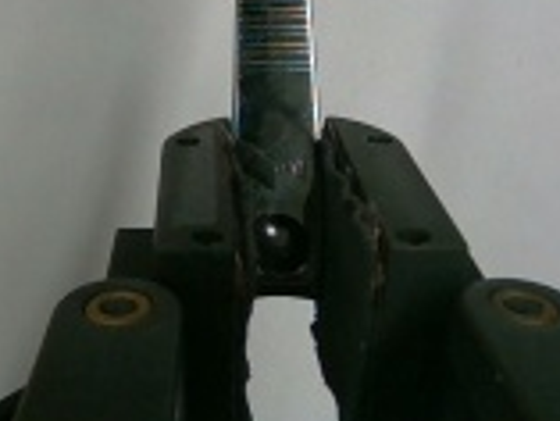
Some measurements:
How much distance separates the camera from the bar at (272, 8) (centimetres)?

10.1 centimetres.

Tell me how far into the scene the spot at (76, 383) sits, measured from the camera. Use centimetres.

6.2 centimetres.

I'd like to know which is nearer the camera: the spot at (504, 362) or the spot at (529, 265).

The spot at (504, 362).

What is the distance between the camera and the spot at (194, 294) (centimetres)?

7.7 centimetres.

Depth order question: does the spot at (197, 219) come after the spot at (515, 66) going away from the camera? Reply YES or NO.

NO.

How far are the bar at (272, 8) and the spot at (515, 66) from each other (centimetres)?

11.6 centimetres.

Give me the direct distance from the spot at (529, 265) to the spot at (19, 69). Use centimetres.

13.8 centimetres.

